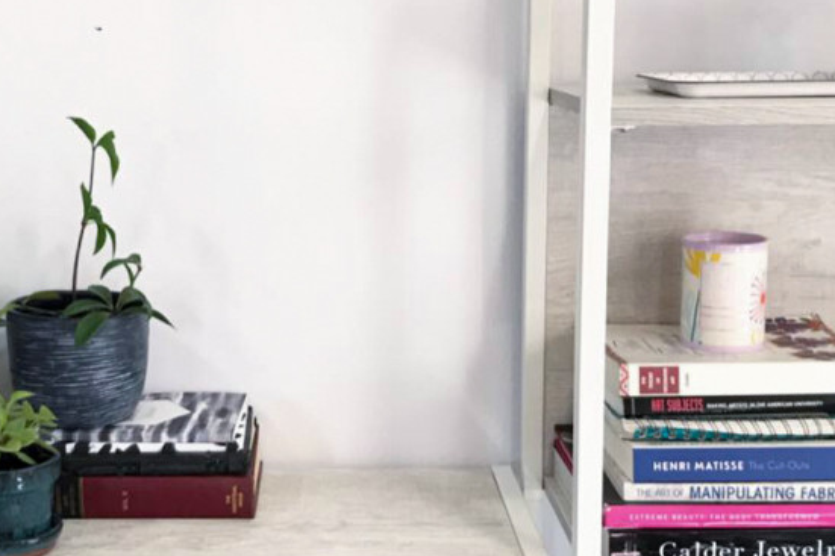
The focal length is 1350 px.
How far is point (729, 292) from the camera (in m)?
1.452
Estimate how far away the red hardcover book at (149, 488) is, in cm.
148.7
